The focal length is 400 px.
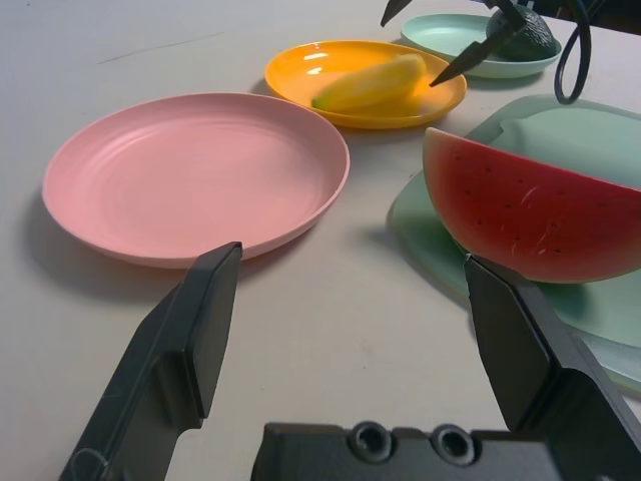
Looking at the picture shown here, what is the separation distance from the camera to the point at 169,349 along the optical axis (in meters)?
0.08

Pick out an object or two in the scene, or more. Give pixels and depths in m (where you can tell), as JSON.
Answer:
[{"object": "avocado", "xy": [525, 39]}, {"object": "green plate", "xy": [451, 31], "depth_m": 0.578}]

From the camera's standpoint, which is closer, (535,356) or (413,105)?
(535,356)

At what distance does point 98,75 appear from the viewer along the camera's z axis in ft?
1.40

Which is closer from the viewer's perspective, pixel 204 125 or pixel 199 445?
pixel 199 445

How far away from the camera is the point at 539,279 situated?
0.21m

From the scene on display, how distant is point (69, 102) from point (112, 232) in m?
0.22

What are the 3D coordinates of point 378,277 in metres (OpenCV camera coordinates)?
(0.034, 0.020, 0.234)

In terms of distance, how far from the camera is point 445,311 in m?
0.22

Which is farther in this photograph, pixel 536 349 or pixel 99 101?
pixel 99 101

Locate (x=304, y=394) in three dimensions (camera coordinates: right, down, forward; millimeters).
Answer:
(-7, 70, 181)

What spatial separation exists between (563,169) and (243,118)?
0.24m

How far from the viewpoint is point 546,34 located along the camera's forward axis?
49.3 cm

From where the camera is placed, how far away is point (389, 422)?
0.566 ft

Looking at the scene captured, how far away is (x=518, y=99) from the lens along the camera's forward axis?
0.41 m

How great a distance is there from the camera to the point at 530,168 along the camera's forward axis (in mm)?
199

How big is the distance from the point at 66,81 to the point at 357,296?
1.313ft

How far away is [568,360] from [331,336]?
13.5cm
